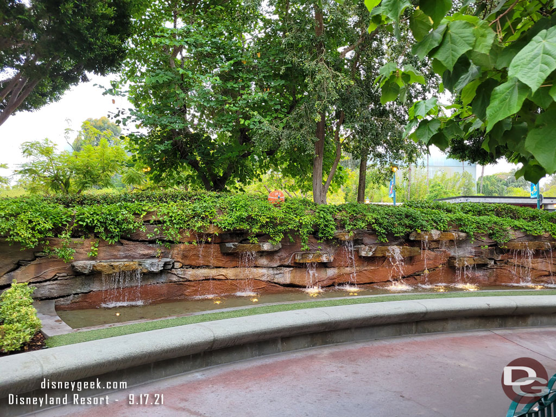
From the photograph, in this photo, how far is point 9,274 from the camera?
6590 mm

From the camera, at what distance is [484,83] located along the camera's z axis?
6.61 feet

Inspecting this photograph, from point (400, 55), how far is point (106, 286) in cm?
882

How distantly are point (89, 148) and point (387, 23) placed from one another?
1148cm

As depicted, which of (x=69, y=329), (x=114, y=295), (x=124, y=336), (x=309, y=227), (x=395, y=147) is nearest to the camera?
(x=124, y=336)

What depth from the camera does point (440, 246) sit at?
10586 millimetres

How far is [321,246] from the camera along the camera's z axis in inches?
373

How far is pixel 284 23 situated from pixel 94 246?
7.72 meters

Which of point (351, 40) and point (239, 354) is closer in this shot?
point (239, 354)

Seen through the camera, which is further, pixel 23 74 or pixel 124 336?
pixel 23 74

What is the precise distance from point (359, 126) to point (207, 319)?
676 cm

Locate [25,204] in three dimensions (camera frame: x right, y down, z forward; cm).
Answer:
(-467, -8, 683)

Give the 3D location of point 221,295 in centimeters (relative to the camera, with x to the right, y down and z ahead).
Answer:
(-127, 196, 830)

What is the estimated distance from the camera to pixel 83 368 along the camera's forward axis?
3.33 m

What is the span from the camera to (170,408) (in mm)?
3297

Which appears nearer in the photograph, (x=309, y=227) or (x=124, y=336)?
(x=124, y=336)

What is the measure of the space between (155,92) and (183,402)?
10353 millimetres

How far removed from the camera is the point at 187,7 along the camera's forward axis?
1223 centimetres

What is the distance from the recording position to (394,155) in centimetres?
1095

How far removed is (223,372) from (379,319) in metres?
2.30

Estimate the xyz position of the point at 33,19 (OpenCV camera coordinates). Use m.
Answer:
(-7.22, -5.58, 10.90)

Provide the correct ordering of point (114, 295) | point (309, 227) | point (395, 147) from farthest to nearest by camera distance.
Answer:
1. point (395, 147)
2. point (309, 227)
3. point (114, 295)

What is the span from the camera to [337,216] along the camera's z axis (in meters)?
9.73
